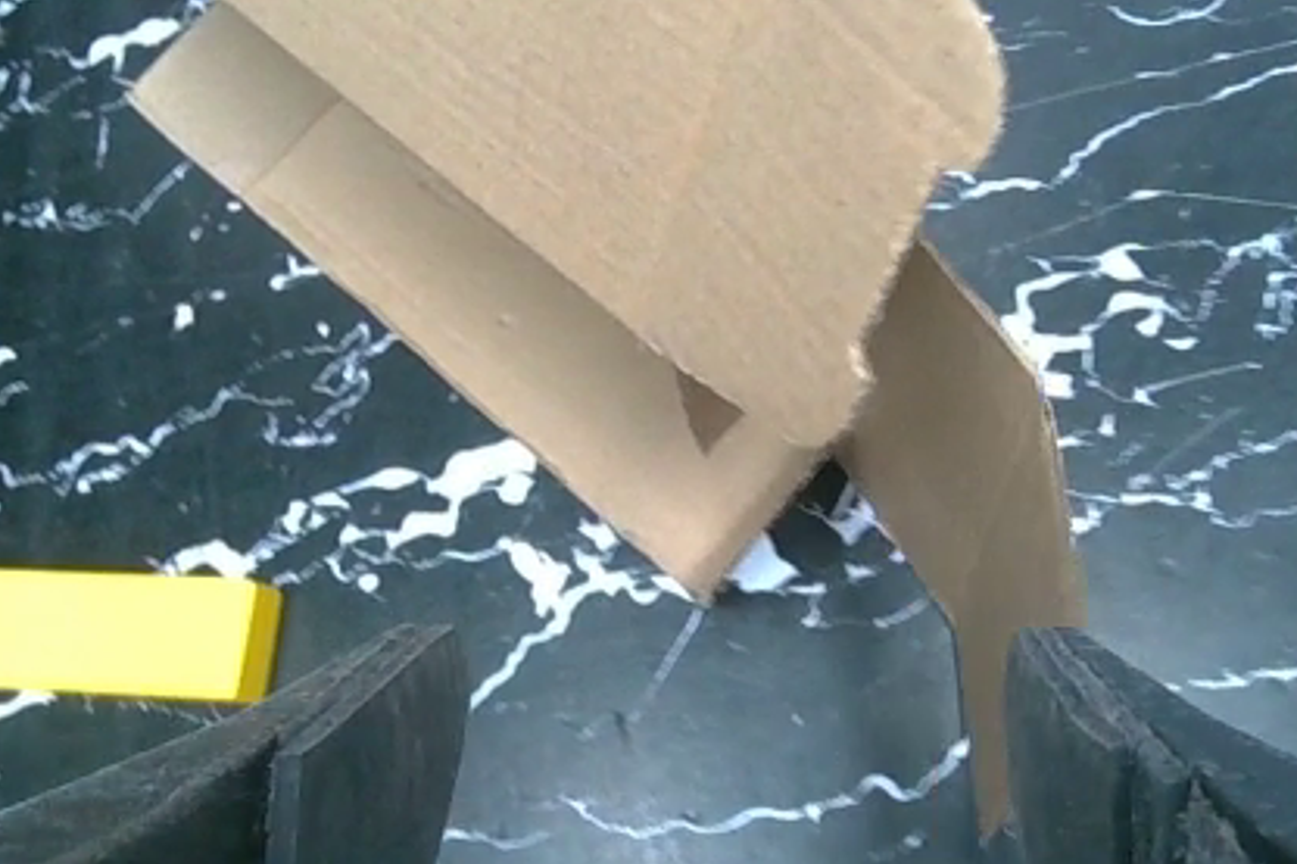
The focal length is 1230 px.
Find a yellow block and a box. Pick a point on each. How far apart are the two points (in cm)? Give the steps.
Yellow block: pixel (10, 628), depth ≈ 30.0 cm
Box: pixel (597, 57), depth ≈ 17.6 cm
Difference across the image ≈ 19.0 cm
Depth difference = 30.0 - 17.6 = 12.4 cm
Total distance = sqrt(difference across the image^2 + depth difference^2) = sqrt(19.0^2 + 12.4^2) = 22.7 cm
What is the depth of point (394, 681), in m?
0.127
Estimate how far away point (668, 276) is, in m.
0.180
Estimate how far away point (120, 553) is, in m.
0.318
